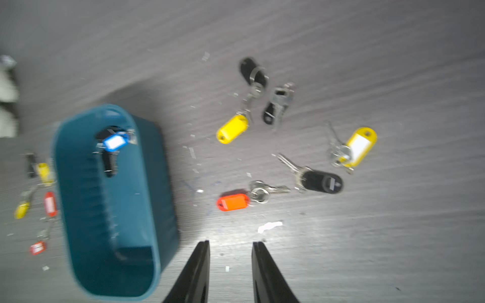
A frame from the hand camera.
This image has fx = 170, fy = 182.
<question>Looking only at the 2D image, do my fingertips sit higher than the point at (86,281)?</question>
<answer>Yes</answer>
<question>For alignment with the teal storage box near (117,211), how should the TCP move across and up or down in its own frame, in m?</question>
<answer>Left: 0.215 m; down: 0.138 m</answer>
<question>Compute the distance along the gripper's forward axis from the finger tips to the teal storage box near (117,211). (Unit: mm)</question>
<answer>164 mm</answer>
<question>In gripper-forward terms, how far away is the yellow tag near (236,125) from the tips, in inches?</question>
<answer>6.6 in</answer>
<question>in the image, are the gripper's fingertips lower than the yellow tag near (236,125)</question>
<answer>Yes</answer>
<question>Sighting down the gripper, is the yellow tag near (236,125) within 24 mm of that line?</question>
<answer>Yes</answer>
